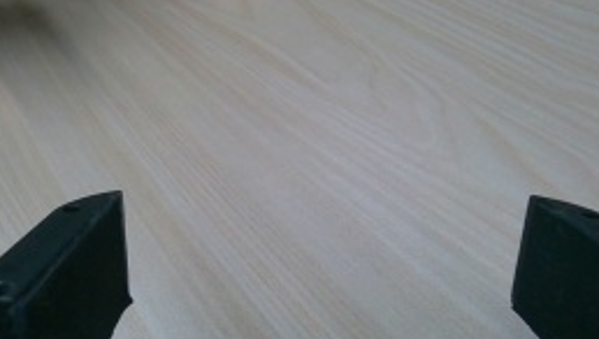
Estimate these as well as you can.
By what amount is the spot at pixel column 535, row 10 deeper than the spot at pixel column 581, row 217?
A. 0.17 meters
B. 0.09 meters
A. 0.17 meters
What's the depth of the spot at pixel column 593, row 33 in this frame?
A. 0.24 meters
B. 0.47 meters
A. 0.24 meters
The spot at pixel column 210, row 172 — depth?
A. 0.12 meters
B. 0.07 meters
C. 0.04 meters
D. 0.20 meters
D. 0.20 meters
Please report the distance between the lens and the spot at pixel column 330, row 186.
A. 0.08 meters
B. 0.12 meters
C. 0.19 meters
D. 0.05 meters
C. 0.19 meters
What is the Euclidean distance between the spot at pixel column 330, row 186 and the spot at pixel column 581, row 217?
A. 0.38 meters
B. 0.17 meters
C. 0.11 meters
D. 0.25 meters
C. 0.11 meters
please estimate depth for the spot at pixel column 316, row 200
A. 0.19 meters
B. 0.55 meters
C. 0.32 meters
A. 0.19 meters
